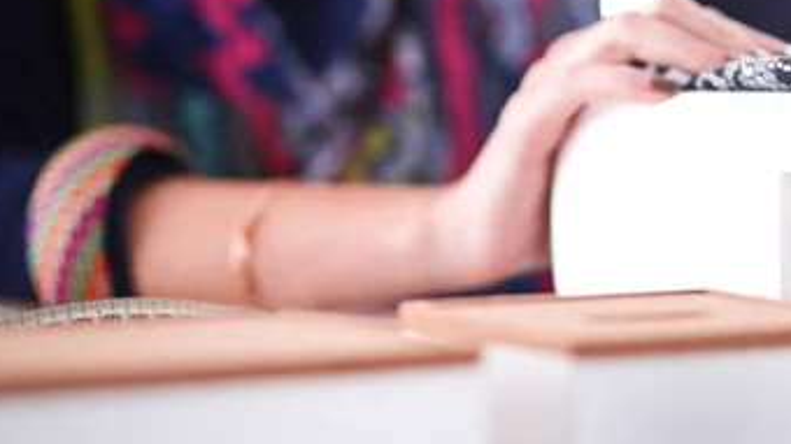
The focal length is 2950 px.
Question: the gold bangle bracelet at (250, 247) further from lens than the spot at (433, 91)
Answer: no

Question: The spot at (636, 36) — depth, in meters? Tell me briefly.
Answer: Depth: 1.31 meters.

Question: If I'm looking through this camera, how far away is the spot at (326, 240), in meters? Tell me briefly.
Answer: Estimated at 1.51 meters.

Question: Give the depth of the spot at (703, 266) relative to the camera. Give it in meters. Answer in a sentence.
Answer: The spot at (703, 266) sits about 1.24 meters away.

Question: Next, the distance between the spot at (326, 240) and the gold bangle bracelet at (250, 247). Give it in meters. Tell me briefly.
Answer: Roughly 0.04 meters.

